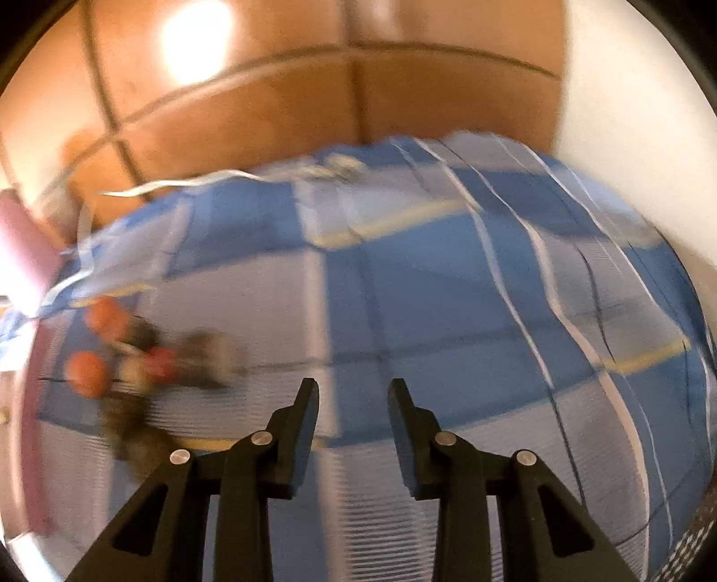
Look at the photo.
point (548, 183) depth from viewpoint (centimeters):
27
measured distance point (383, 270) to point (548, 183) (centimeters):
29
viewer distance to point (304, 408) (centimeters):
9
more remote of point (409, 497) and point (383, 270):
point (383, 270)
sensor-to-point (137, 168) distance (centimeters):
31
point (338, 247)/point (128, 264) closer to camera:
point (338, 247)
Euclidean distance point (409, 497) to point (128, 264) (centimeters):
36
